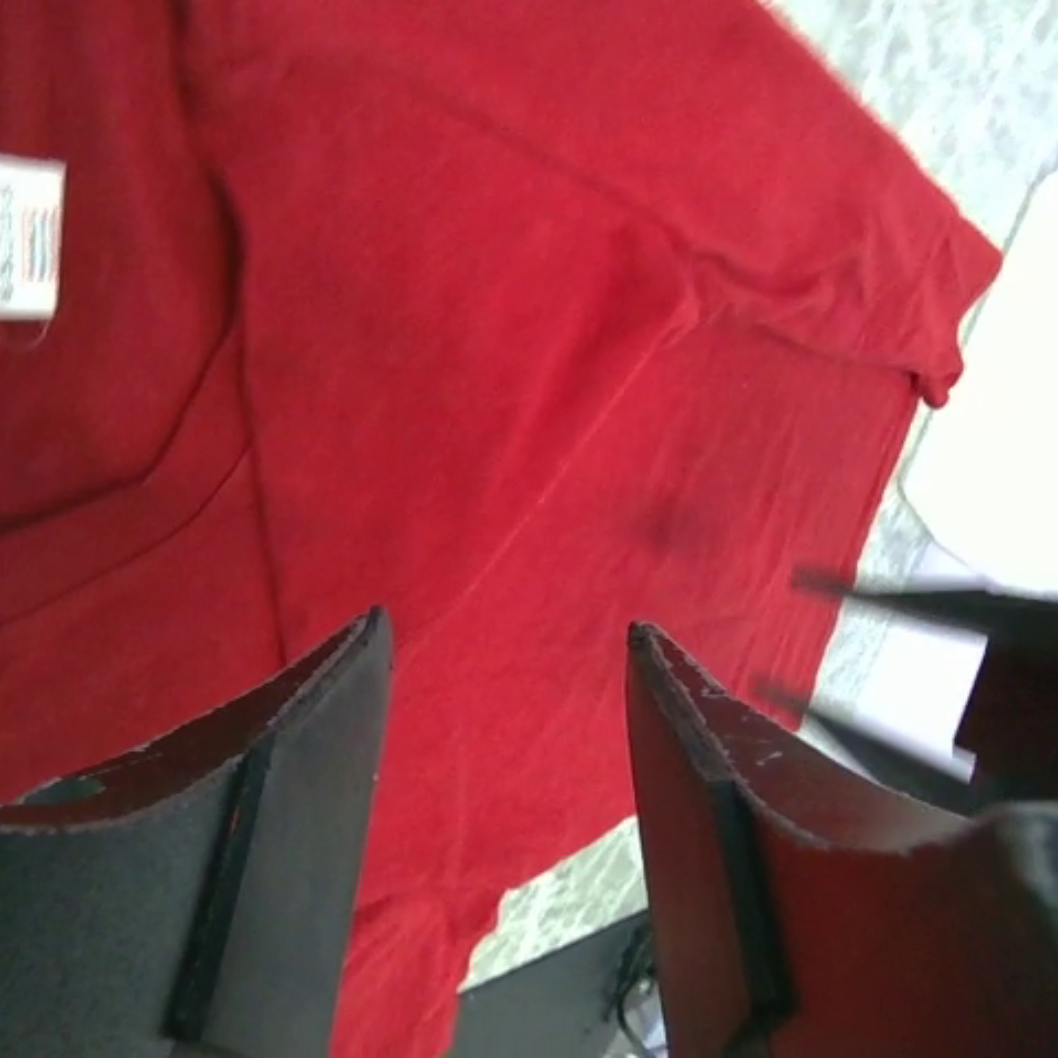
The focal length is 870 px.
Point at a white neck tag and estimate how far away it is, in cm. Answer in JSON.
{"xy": [7, 197], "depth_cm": 14.7}
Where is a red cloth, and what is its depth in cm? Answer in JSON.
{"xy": [523, 325], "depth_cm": 26.8}
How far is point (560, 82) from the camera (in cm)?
24.1
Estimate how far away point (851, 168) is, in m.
0.392
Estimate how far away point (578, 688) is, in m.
0.388
